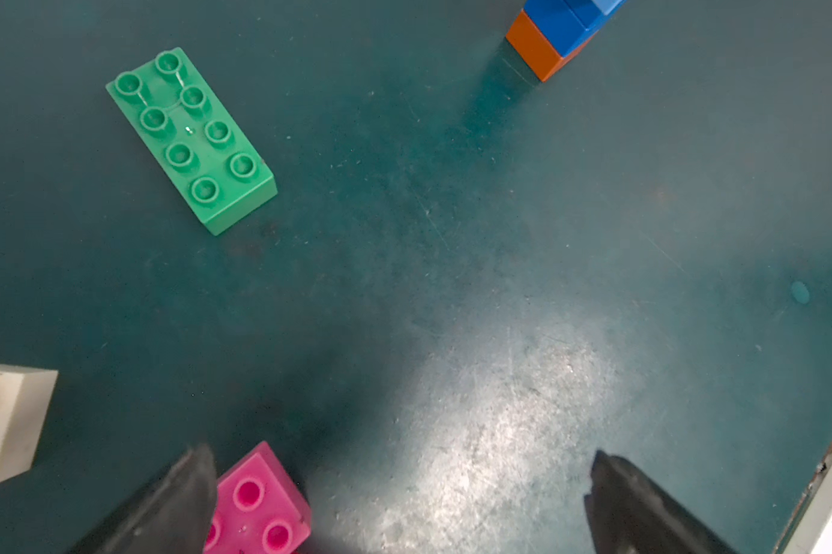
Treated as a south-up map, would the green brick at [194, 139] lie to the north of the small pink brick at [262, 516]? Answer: no
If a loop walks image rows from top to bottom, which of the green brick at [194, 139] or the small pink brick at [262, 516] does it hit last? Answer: the small pink brick
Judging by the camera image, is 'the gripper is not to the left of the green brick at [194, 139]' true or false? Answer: true
